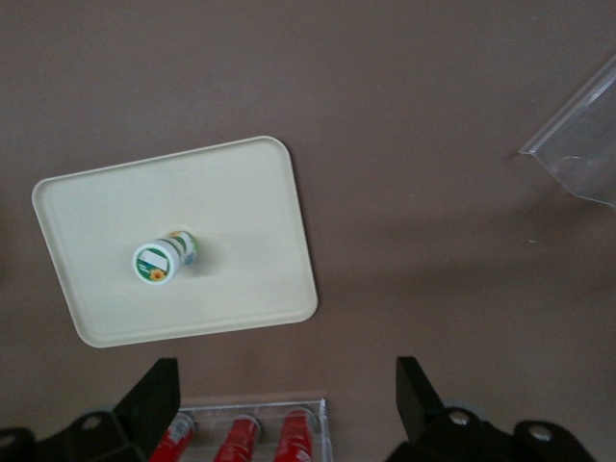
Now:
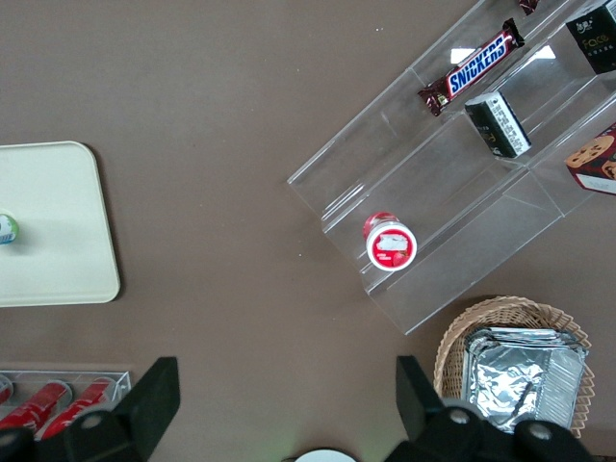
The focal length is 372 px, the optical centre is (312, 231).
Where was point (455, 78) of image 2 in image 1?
out of view
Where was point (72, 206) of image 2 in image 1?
[260, 213]
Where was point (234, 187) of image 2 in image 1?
[453, 168]
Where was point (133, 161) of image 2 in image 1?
[331, 151]
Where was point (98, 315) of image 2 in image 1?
[289, 336]
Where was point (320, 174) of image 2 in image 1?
[559, 140]
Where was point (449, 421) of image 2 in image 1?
on the gripper
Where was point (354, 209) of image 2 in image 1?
out of view
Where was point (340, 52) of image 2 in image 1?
out of view
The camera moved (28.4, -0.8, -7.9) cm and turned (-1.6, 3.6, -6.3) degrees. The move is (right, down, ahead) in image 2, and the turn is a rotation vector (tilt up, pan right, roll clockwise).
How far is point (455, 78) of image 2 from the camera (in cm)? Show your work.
Same point in image 1: out of view, so can't triangulate
Depth ~ 47.4 cm
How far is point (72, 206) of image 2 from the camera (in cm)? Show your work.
Same point in image 1: (260, 213)
Lens distortion: small
Without the rotation = (260, 213) rotated by (1.6, -3.6, 6.3) degrees = (239, 195)
Parallax in x = 239 - 72 = 167 px
Pixels from centre = 239 - 312 = -73 px
Depth = (focal length * move right - pixels from centre * move ahead) / parallax = (372 * 28.4 - (-73) * (-7.9)) / 167 = (10564.8 - 576.7) / 167 = 9988.1 / 167 = 59.8 cm
